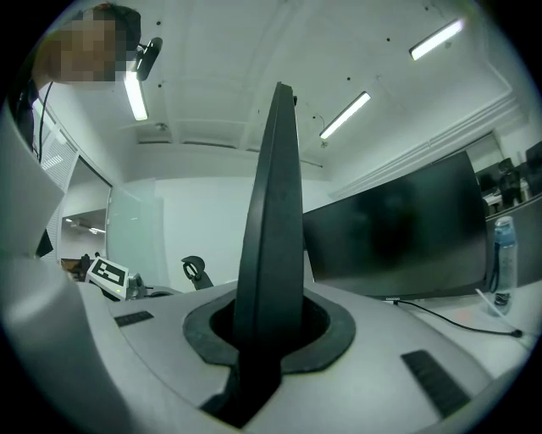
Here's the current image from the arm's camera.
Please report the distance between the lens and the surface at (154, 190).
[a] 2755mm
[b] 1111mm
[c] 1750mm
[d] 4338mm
c
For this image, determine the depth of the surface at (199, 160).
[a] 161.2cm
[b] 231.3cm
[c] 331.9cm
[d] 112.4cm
b
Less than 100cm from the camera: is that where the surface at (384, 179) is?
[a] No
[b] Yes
a
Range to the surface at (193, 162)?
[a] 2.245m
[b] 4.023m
a
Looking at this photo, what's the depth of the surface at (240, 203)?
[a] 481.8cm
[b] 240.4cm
b
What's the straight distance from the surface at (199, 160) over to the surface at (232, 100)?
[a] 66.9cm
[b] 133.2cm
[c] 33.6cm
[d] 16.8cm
b
